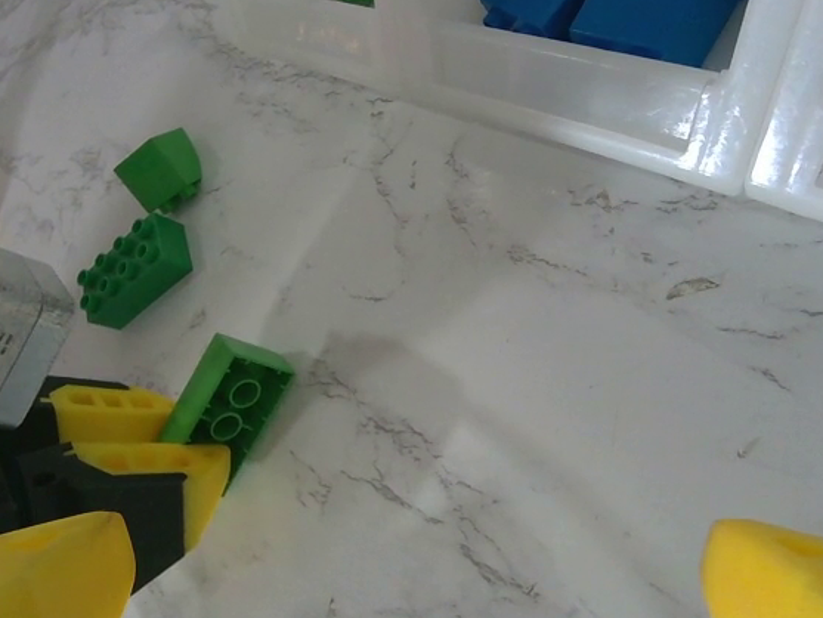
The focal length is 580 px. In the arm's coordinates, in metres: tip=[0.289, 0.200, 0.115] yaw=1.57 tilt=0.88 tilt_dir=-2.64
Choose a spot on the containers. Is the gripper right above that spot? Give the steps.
Containers: at (578, 102)
Spot straight below the gripper: (587, 530)
Error right in the image ≈ 0.019 m
Error up in the image ≈ 0.118 m
Image right, in the arm's axes = (cos(yaw), sin(yaw)) = (cos(1.57), sin(1.57)) = (0.001, 1.000)
Image up, in the arm's axes = (-sin(yaw), cos(yaw)) = (-1.000, 0.001)
Move = error right × image right + error up × image up = 0.019 × (0.001, 1.000) + 0.118 × (-1.000, 0.001) = (-0.118, 0.019) m
Goal = tip + move = (0.289, 0.200) + (-0.118, 0.019) = (0.171, 0.219) m
Length of the move = √((-0.118)² + 0.019²) = 0.120 m
Lined up (within 0.02 m)? 0.120 ≥ 0.02, so no
